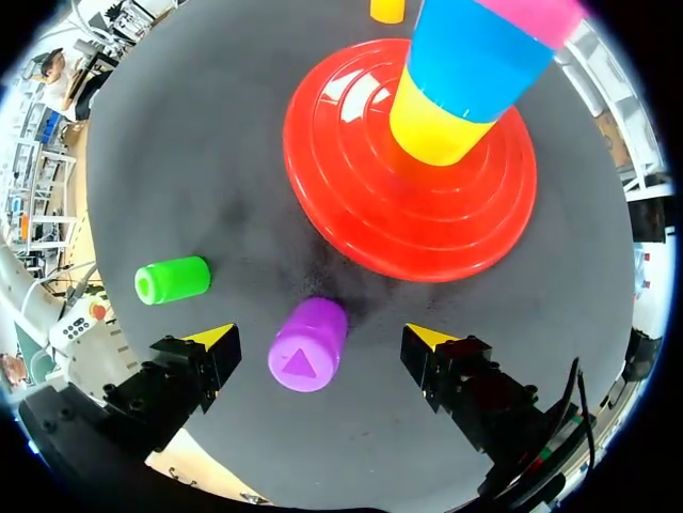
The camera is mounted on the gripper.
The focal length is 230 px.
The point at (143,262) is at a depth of 16 centimeters.
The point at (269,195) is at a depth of 14 centimeters.
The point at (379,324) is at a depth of 13 centimeters.
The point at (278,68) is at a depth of 13 centimeters.
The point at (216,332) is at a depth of 9 centimeters.
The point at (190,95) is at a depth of 15 centimeters.
